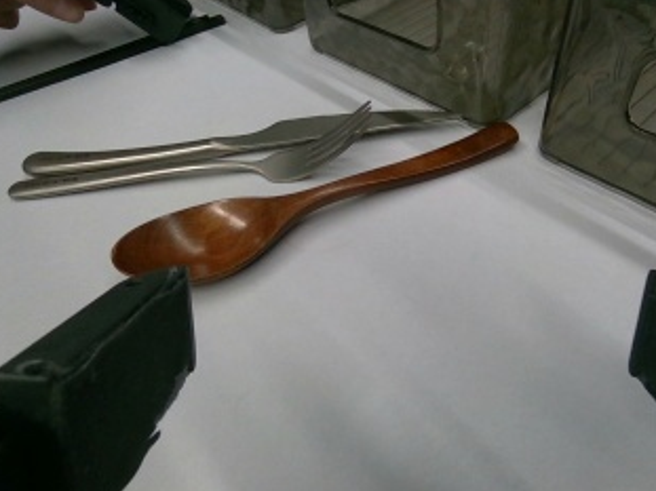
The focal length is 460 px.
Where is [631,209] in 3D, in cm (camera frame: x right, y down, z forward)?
(12.2, -1.4, 17.4)

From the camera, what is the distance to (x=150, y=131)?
0.884 feet

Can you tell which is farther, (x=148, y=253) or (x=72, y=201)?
(x=72, y=201)

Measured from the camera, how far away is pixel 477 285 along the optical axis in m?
0.17

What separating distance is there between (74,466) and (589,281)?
160 mm

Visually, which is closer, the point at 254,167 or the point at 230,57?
the point at 254,167

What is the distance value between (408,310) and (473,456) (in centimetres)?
5.3

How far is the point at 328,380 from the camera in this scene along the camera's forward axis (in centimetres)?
15.3

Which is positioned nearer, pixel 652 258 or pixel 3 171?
pixel 652 258

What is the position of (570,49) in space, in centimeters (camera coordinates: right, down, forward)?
(9.3, -7.5, 16.8)

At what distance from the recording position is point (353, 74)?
274 mm

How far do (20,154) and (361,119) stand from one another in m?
0.20

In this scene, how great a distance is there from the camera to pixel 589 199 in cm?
18.2

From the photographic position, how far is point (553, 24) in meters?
0.20

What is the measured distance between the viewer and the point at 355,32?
0.840ft

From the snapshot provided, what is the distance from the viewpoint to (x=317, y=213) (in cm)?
20.4

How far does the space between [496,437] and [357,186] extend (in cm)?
11.3

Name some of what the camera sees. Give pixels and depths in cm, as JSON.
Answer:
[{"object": "spoon", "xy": [235, 232], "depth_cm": 19.1}]
